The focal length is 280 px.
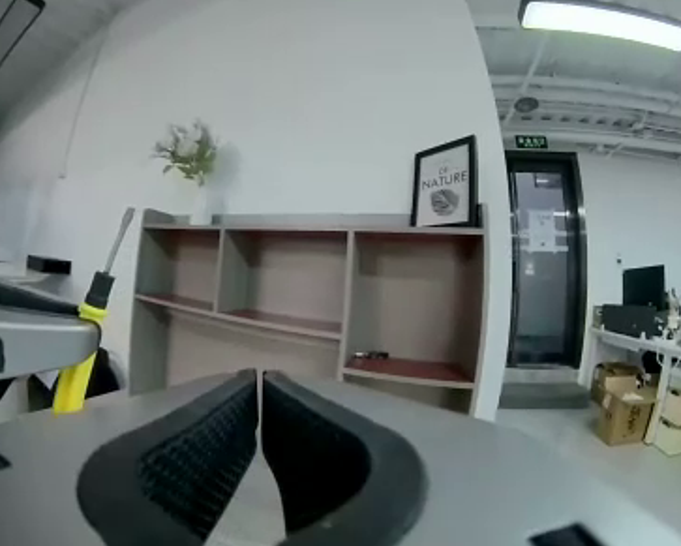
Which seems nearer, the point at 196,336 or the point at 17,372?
the point at 17,372

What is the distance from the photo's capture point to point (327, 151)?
72.8 cm

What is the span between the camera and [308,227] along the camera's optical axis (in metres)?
0.595

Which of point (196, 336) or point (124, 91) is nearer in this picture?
point (196, 336)

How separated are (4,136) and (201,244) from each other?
3478 millimetres

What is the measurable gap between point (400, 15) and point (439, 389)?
3.411 feet

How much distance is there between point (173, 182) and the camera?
83.3 cm

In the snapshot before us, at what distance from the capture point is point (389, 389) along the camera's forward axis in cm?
68.9

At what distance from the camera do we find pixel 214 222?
2.578 ft

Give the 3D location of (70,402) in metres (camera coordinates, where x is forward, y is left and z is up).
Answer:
(0.123, 0.164, -0.093)

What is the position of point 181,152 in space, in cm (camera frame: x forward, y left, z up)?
(65.5, 43.5, 33.6)

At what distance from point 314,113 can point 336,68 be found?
0.166 meters

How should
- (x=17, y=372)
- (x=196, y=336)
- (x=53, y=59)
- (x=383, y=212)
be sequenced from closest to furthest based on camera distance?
(x=17, y=372) → (x=383, y=212) → (x=196, y=336) → (x=53, y=59)

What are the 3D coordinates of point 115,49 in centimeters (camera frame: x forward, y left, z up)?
(99.3, 125.7, 132.6)

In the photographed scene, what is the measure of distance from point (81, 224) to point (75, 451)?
41.99 inches

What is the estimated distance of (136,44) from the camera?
0.945 m

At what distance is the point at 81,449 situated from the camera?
416 millimetres

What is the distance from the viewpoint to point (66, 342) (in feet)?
0.357

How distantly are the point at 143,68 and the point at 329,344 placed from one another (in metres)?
1.470

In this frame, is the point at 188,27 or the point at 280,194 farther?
the point at 188,27

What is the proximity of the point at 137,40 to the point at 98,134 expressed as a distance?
60.1 cm

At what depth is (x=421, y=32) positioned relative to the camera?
67.8 cm

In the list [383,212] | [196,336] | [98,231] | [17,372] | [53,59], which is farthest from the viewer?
[53,59]
